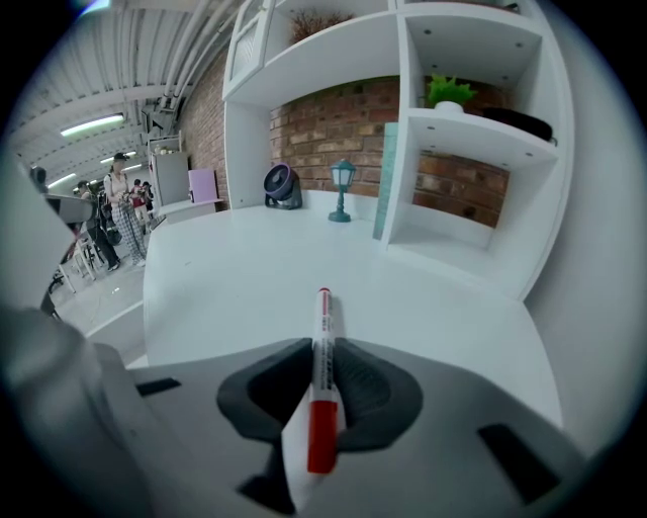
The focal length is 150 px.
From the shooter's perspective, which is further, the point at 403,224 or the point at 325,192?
the point at 325,192

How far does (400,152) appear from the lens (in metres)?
0.202

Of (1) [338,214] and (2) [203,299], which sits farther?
(1) [338,214]

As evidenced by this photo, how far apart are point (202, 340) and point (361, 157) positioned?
67.2 cm

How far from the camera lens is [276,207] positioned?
2.105ft

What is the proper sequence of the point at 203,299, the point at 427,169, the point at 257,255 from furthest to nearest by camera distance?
the point at 427,169 > the point at 257,255 > the point at 203,299

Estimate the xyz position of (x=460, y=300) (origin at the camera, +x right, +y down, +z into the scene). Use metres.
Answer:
(0.182, 0.051, 0.160)

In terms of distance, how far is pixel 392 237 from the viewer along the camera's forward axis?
0.295 metres

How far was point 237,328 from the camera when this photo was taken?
123 mm

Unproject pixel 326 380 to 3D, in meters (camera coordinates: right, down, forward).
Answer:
(0.001, 0.076, 0.084)

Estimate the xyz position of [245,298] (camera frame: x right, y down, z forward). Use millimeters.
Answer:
(-89, 41, 158)

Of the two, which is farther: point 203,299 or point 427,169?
point 427,169

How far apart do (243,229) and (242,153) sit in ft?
1.576

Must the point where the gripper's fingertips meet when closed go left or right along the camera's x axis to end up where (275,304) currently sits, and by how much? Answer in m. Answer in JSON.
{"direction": "left", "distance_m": 0.045}

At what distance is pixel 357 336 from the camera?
0.407 feet

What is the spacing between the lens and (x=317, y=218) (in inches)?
19.72

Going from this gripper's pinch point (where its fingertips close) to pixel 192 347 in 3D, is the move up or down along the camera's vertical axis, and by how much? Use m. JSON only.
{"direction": "down", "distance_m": 0.021}

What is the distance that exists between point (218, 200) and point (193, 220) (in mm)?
1003

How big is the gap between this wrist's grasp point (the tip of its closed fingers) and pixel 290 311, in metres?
0.049

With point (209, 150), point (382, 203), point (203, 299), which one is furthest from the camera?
point (209, 150)

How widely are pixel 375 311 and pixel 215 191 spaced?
5.980 ft

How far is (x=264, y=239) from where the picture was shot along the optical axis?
0.315 m

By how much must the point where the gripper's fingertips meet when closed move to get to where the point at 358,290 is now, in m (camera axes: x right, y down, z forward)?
(0.048, -0.019, 0.073)

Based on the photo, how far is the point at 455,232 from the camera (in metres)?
0.357

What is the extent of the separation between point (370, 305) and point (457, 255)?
25.7 centimetres

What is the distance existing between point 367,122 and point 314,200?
1.215ft

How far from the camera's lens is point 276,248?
276 millimetres
